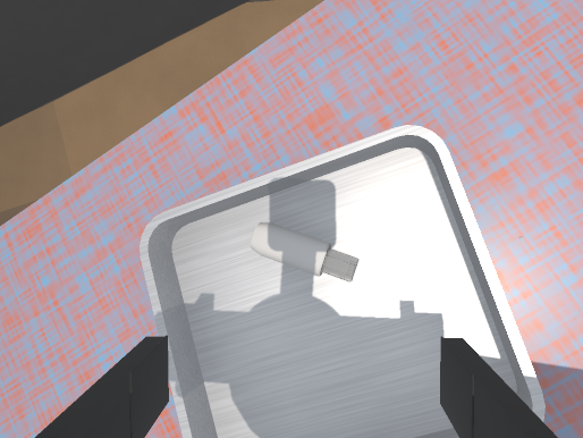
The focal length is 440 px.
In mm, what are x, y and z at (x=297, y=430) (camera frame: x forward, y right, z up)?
(217, 3, -102)

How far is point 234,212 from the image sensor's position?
23.5 centimetres

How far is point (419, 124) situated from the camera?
219mm

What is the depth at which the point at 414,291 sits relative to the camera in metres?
0.210

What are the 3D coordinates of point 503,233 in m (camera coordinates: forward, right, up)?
(0.205, 0.100, -0.007)

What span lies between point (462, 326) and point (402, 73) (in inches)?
5.06

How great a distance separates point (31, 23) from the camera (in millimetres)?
635

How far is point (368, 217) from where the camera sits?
0.218 metres

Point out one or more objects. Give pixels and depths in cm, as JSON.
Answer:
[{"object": "tray", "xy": [326, 337], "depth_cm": 21.8}, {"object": "plug", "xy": [302, 252], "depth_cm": 21.2}]

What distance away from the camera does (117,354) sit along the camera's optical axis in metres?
0.247

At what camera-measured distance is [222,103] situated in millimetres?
245

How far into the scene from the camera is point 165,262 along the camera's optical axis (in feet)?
0.759
